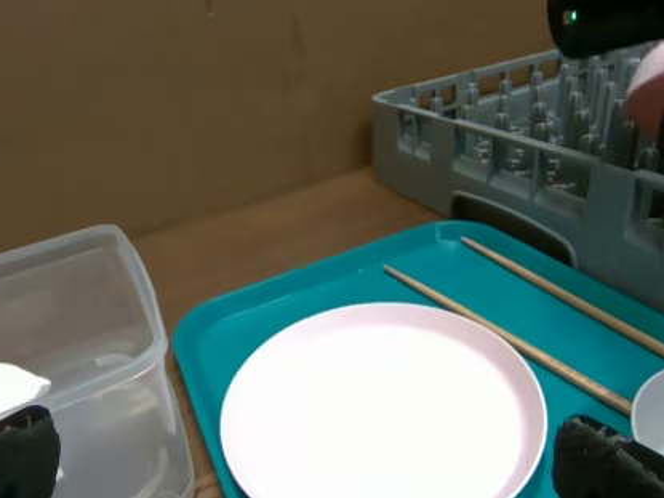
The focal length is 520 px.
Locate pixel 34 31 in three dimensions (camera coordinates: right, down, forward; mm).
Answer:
(-282, -206, 476)

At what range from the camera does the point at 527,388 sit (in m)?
0.308

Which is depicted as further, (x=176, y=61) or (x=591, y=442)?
(x=176, y=61)

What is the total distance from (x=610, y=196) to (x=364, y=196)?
0.291m

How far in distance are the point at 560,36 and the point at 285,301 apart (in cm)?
27.7

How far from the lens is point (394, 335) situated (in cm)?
37.5

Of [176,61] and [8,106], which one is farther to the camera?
[176,61]

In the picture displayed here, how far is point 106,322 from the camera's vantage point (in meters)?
0.391

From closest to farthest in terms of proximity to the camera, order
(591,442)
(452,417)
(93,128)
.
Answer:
(591,442)
(452,417)
(93,128)

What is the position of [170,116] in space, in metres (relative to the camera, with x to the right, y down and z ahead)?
(-0.178, -0.146, 0.563)

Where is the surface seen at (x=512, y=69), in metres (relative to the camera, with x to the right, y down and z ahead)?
(0.247, -0.246, 0.724)

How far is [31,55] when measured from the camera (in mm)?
483

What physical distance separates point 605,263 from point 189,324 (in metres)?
0.323

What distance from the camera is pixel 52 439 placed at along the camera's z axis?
3.61 inches

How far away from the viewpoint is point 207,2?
538mm

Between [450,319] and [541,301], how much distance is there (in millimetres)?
88

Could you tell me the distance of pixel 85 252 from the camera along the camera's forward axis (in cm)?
36.0

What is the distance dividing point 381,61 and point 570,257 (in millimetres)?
362

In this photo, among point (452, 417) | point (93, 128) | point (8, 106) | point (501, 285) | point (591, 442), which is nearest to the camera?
point (591, 442)

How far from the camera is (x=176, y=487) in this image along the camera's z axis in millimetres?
273

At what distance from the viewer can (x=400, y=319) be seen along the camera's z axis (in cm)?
37.8

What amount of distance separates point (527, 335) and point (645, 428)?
0.120m

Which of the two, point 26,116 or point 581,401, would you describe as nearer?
point 581,401
